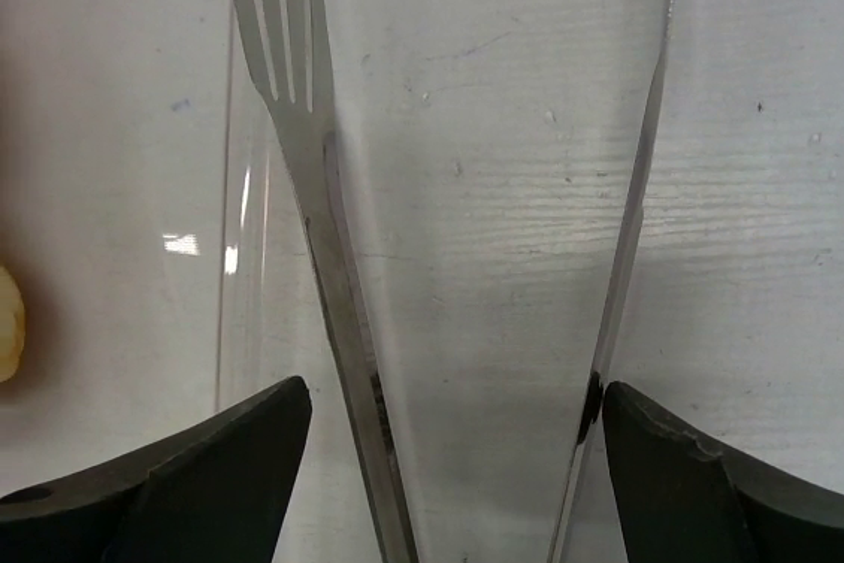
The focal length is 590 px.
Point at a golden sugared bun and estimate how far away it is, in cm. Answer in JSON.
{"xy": [11, 303], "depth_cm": 19.5}
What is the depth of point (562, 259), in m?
0.17
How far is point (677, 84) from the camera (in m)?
0.15
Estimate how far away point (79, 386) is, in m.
0.21
